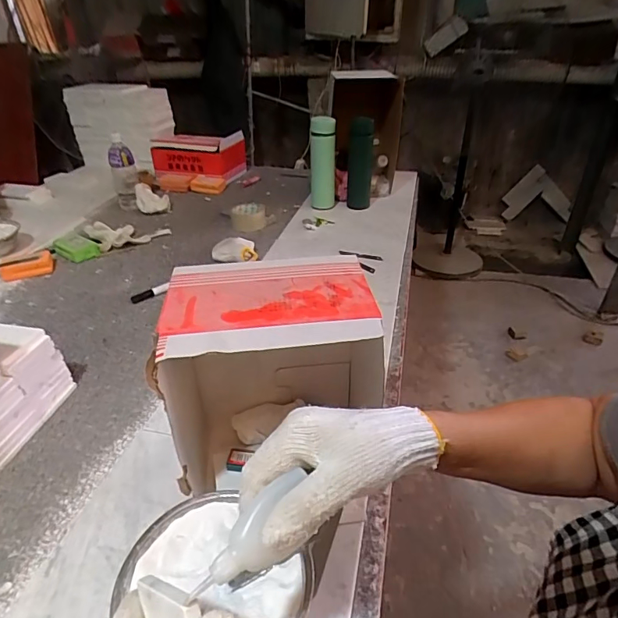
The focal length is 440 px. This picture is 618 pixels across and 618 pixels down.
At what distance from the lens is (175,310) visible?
37.7 cm

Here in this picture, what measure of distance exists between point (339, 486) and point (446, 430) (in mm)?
99

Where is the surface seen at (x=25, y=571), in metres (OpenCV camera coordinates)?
(-0.286, 0.265, 0.444)

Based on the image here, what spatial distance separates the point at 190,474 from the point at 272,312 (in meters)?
0.207

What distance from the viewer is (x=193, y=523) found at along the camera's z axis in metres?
0.429

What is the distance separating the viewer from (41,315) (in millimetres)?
835

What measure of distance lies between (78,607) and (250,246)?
0.737 m

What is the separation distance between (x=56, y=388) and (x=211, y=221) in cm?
65.6

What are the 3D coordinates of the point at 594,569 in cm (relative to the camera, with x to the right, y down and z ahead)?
(14.3, 13.0, 22.0)

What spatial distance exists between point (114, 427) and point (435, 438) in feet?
1.524

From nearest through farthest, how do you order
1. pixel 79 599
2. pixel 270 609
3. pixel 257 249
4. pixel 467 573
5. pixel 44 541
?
pixel 270 609, pixel 79 599, pixel 44 541, pixel 257 249, pixel 467 573

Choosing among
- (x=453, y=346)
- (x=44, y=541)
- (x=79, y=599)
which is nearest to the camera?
(x=79, y=599)

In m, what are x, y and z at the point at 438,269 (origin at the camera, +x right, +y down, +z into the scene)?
(0.773, -0.234, 2.623)

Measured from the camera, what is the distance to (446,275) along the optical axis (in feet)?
8.498

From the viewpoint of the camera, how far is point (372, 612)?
0.412 m

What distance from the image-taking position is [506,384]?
6.014 ft

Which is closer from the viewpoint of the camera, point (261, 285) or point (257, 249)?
point (261, 285)

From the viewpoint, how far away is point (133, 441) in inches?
22.39

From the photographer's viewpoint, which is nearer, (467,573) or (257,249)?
(257,249)

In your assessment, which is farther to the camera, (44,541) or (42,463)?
(42,463)

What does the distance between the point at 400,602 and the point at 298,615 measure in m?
0.964

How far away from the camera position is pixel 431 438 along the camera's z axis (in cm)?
31.1

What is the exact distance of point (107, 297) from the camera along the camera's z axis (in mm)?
882
